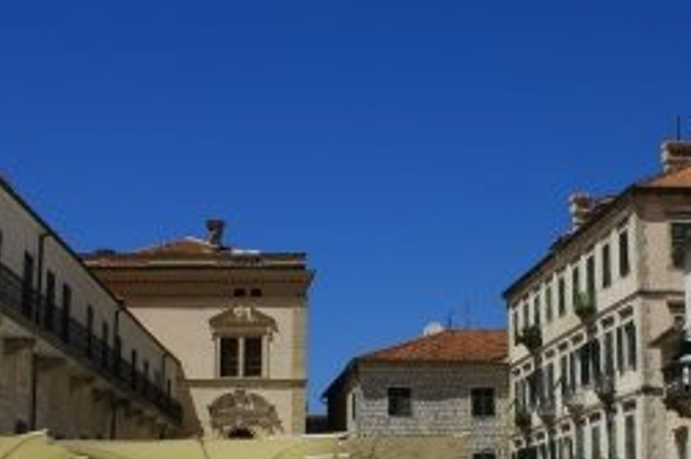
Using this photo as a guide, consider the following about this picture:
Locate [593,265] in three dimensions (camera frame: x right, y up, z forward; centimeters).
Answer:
(951, -139, 5183)

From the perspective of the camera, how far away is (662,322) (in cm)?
4599

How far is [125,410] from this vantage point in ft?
153

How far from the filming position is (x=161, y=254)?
201 ft

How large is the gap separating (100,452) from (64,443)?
0.94m

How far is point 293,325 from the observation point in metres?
57.7

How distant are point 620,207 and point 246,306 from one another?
58.2ft

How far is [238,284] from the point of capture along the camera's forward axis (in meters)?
58.7

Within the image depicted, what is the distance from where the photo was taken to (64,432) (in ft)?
123

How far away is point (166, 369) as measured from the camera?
55.8 meters

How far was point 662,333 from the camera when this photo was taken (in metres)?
44.6

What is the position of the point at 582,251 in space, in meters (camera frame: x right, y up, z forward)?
(9.31, -0.88, 53.12)

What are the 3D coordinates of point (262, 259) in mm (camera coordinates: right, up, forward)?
(-3548, -1326, 58390)

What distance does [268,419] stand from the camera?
186 feet

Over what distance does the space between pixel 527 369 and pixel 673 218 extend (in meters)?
16.6
